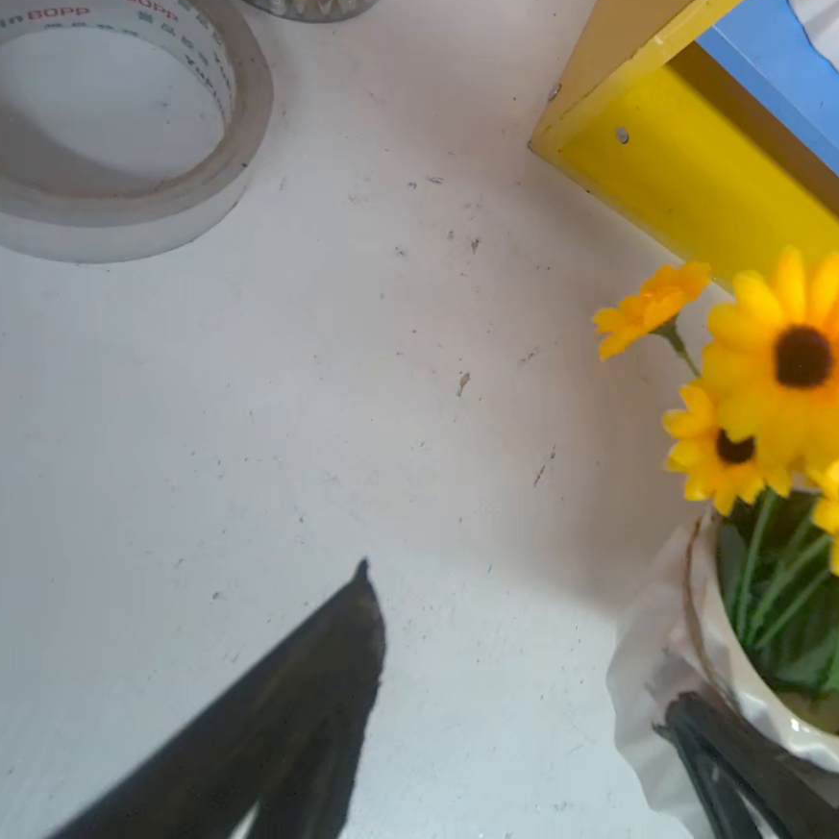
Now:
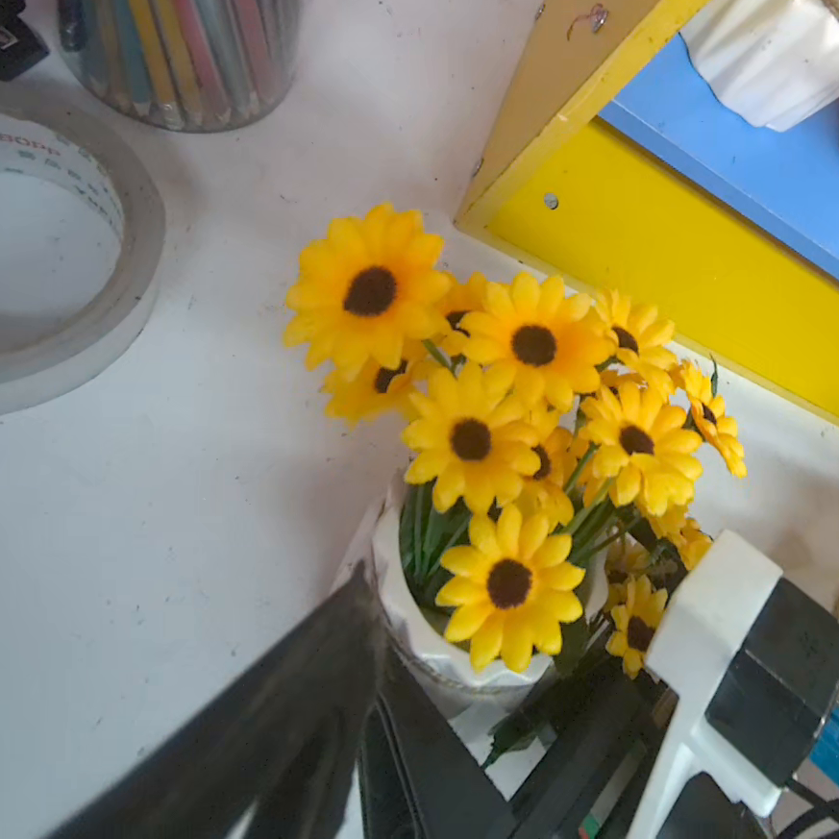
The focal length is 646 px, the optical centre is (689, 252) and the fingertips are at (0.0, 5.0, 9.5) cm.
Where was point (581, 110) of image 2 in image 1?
[680, 34]
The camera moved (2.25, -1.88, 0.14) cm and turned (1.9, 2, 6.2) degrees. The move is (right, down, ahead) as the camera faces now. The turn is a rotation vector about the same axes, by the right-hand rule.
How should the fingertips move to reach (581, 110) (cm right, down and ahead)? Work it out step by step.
Same point in image 1: (680, 34)
Lens distortion: small
With the camera's turn undone = (680, 34) rotated by (-1.9, -2, -6.2) degrees = (636, 61)
Disparity in x = 636 - 581 = 55 px
Pixels from centre = 636 - 689 = -53 px
Depth = (focal length * move right - pixels from centre * move ahead) / disparity = (646 * 2.25 - (-53) * 0.14) / 55 = (1453.5 - (-7.42)) / 55 = 1460.92 / 55 = 26.6 cm
Right of the camera ~ -4.4 cm
Down from the camera ~ -5.5 cm
Offset = (right, down, depth) - fingertips = (-4.4, -5.5, 26.6) - (0.0, 5.0, 9.5) = (-4.4, -10.5, 17.1) cm
Between the fingers? no
